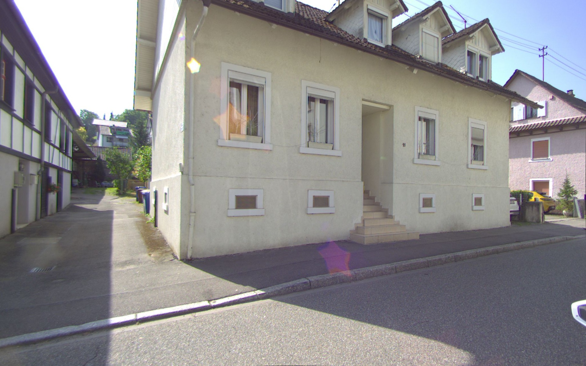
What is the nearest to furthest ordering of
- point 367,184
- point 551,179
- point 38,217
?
point 367,184
point 38,217
point 551,179

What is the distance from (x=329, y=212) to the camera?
8.13 m

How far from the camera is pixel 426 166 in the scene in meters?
10.2

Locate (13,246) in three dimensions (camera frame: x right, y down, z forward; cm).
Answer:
(-650, 136, 694)

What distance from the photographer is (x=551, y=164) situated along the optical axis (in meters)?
20.0

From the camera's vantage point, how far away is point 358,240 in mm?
7998

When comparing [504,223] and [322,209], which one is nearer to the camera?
[322,209]

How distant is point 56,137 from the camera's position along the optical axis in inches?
571

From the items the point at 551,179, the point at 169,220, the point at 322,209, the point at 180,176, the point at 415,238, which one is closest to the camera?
the point at 180,176

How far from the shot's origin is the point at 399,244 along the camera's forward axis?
801 centimetres

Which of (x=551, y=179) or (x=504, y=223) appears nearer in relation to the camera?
(x=504, y=223)

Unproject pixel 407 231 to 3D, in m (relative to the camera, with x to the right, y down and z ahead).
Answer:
(3.31, 1.31, 8.88)

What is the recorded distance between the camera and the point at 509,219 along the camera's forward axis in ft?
46.7

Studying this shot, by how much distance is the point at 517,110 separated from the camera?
70.3 feet

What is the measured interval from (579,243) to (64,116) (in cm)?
2299

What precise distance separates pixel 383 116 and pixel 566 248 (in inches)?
244

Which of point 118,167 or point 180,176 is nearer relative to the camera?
point 180,176

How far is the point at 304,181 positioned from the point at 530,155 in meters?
21.1

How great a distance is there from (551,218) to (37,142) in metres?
22.9

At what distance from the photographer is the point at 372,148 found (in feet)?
32.8

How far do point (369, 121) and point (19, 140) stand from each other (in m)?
11.0

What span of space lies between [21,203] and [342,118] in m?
10.8

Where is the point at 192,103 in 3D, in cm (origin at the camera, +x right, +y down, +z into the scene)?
(-217, -166, 636)
